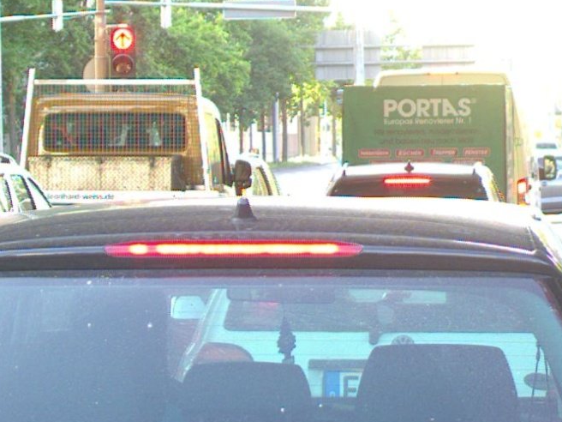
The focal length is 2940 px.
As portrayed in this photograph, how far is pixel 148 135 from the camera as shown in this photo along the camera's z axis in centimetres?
2955

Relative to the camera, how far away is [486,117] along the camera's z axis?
28609mm

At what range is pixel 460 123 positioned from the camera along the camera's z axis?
28.6 metres

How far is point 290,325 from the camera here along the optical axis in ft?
14.8
